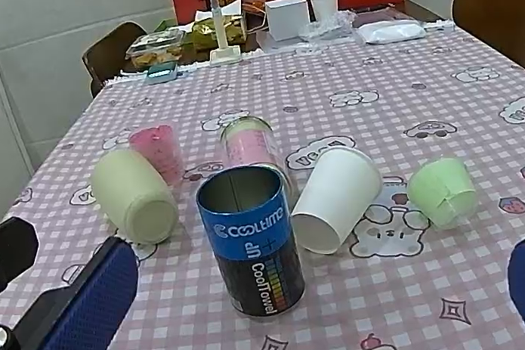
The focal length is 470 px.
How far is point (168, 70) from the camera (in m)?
0.980
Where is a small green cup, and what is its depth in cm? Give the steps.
Pixel: (442, 190)
Endpoints: (421, 210), (468, 173)
Size in pixels = sqrt((468 - 421)^2 + (210 - 173)^2) = 60 px
Physical size ≈ 5.6 cm
Depth = focal length * physical size / size in pixels = 470 * 5.6 / 60 = 43.9 cm
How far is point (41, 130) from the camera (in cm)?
159.4
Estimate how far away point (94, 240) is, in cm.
47.6
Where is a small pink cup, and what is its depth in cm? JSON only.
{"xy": [156, 146], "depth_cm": 54.8}
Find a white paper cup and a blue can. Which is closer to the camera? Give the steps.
White paper cup: pixel (345, 180), depth ≈ 43.3 cm
Blue can: pixel (270, 261), depth ≈ 33.3 cm
Depths: 33.3 < 43.3
Answer: blue can
